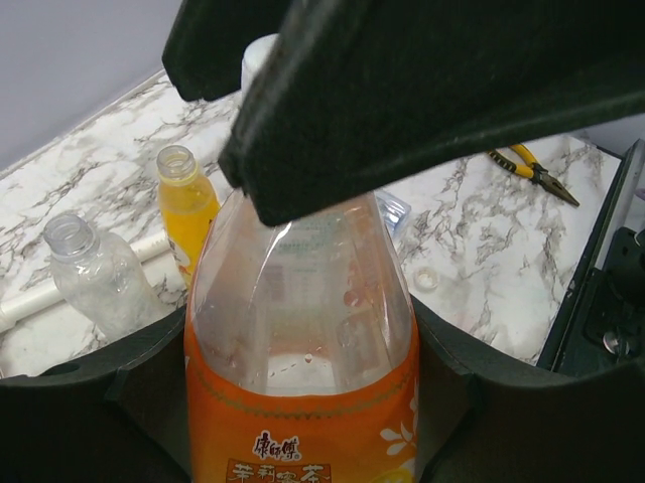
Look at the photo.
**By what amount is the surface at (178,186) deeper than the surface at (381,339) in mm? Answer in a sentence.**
The surface at (178,186) is 222 mm farther back.

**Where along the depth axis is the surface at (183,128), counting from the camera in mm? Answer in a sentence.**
It's roughly 610 mm from the lens.

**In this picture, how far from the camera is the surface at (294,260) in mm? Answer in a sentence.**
Its depth is about 81 mm.

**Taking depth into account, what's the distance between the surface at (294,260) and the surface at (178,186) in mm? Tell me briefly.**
Best guess: 257 mm.

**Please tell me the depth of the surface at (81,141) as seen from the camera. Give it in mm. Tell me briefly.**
About 582 mm.

